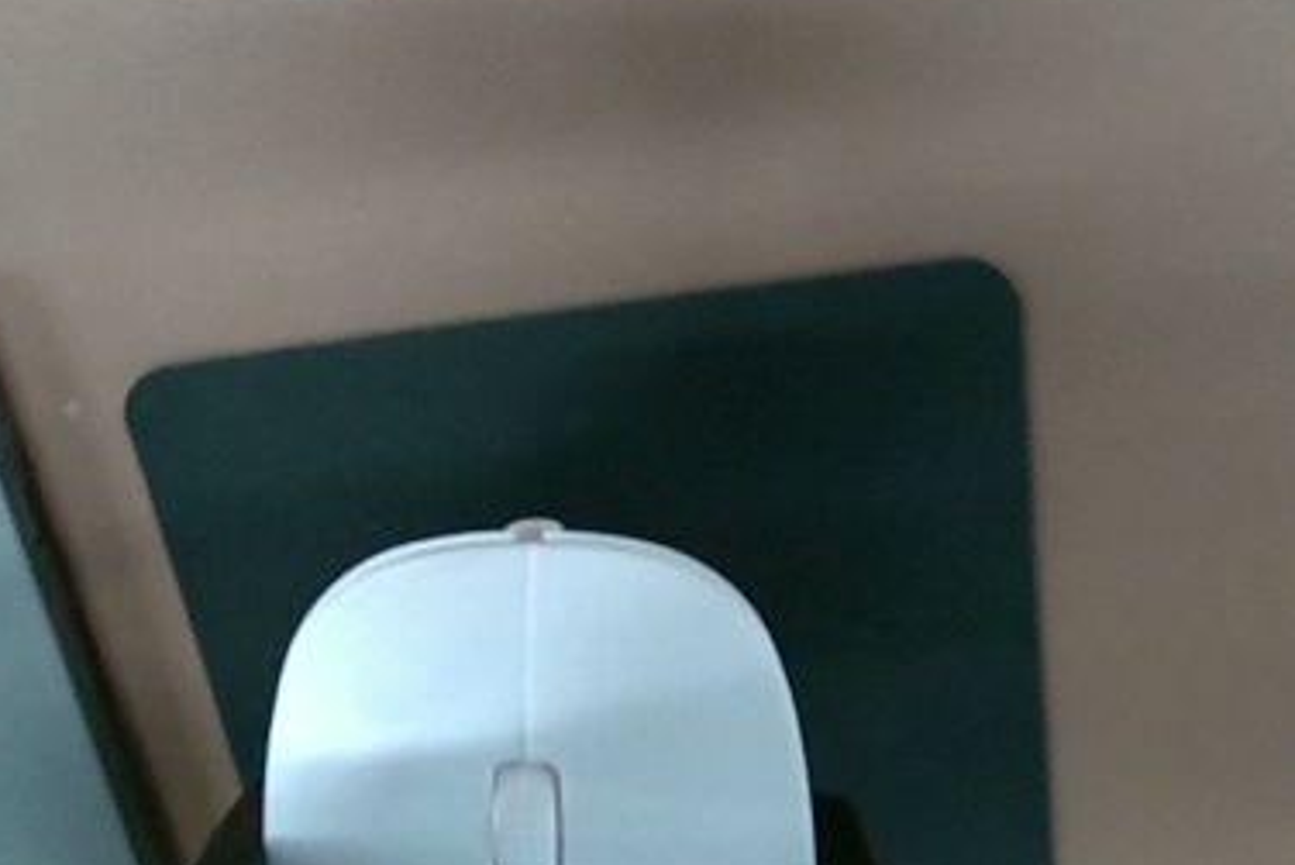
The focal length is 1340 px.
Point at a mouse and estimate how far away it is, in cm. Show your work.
Position in the image: (539, 784)
Edge pixels: (266, 840), (811, 840)
Size in the image = 811 - 266 = 545 px
Physical size ≈ 5.8 cm
Depth = focal length · physical size / size in the image = 1340 · 5.8 / 545 = 14.3 cm
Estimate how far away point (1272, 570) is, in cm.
24.7
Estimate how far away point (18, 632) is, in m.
0.252
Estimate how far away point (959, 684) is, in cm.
25.7
